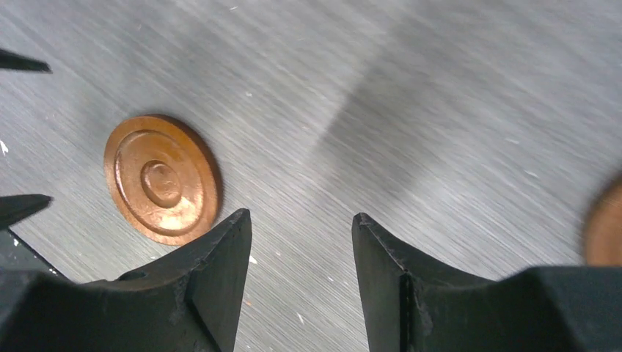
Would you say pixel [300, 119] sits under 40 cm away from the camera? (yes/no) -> Yes
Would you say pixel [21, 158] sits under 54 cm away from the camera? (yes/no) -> Yes
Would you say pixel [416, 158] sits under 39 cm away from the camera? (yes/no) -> Yes
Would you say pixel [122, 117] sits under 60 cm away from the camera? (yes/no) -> Yes
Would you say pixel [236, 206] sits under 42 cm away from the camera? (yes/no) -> Yes
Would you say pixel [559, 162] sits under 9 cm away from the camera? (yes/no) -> No
